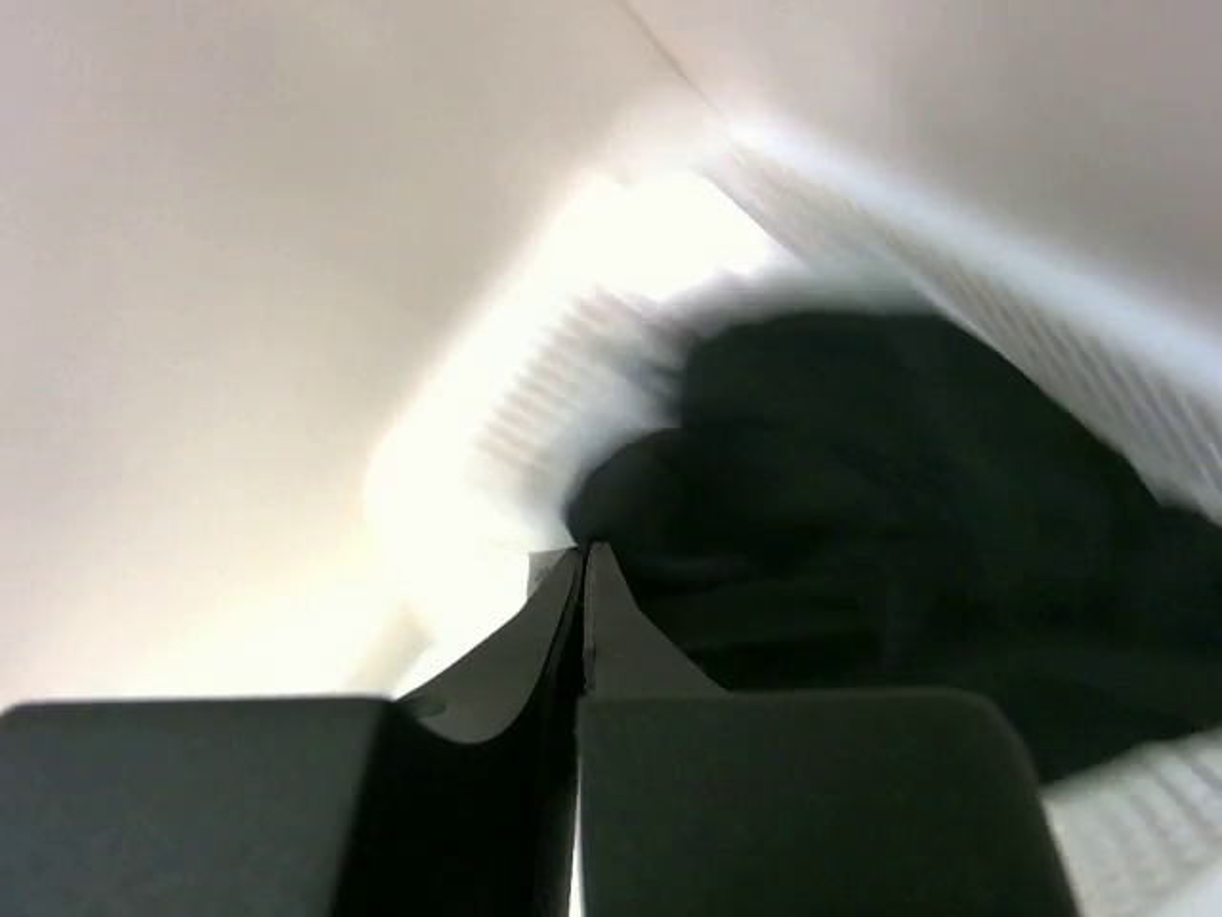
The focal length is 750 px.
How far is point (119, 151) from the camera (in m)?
0.26
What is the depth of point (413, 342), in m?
0.38
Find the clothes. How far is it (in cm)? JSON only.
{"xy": [879, 516], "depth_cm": 29.5}
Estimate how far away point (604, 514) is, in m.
0.36
